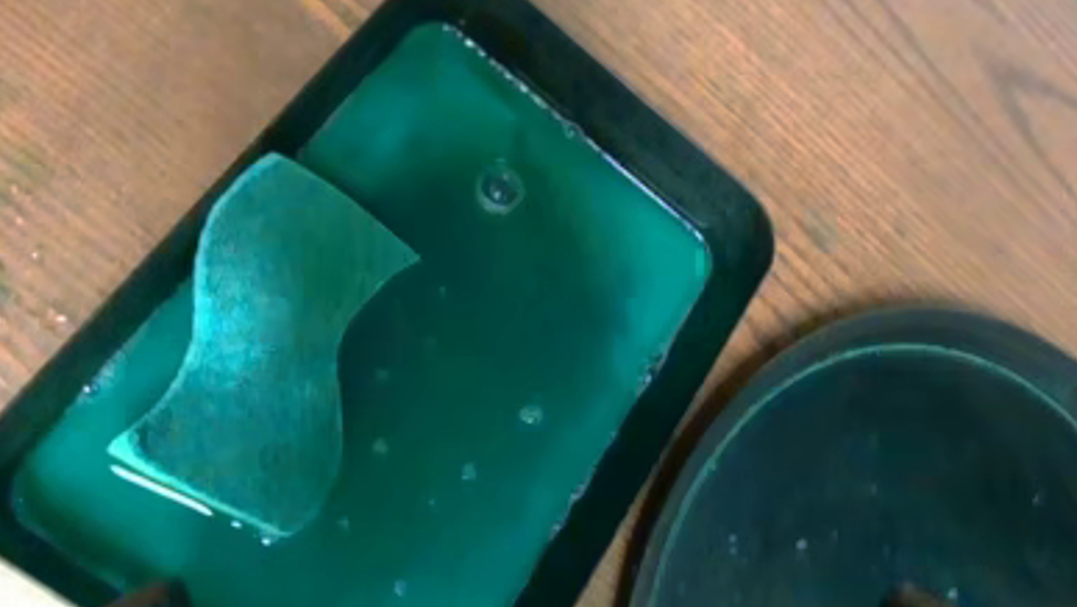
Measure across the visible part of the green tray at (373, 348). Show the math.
Real size ≈ 19.3 cm
Opposite edges: (181, 221), (624, 515)
Apparent size = √((624 − 181)² + (515 − 221)²) = 532 px
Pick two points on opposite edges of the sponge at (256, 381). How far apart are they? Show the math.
Real size ≈ 11.4 cm
Opposite edges: (206, 501), (338, 191)
Apparent size = √((338 − 206)² + (501 − 191)²) = 337 px
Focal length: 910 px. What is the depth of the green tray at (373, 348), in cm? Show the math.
Distance = focal length × real size ÷ apparent size = 910 × 19.3 ÷ 532 = 33.0 cm
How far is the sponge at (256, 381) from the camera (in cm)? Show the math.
Distance = focal length × real size ÷ apparent size = 910 × 11.4 ÷ 337 = 30.8 cm
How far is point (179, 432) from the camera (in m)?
0.284
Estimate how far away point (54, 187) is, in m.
0.318
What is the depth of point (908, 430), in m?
0.426
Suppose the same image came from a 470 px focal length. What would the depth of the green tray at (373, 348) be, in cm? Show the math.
Distance = focal length × real size ÷ apparent size = 470 × 19.3 ÷ 532 = 17.1 cm
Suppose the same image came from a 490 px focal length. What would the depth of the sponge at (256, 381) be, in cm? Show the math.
Distance = focal length × real size ÷ apparent size = 490 × 11.4 ÷ 337 = 16.6 cm
